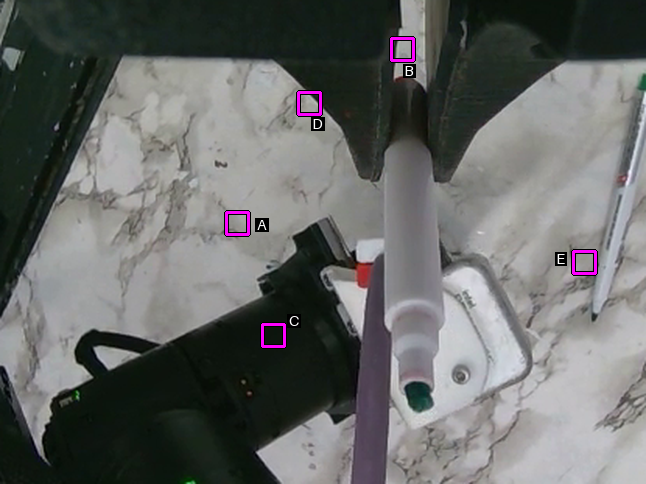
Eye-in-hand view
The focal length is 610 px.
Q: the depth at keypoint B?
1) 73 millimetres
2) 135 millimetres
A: 1)
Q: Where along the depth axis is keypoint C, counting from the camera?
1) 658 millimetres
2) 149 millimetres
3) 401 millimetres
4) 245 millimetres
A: 4)
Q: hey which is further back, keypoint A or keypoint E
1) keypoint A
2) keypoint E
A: 1)
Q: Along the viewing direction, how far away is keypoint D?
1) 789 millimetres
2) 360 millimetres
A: 2)
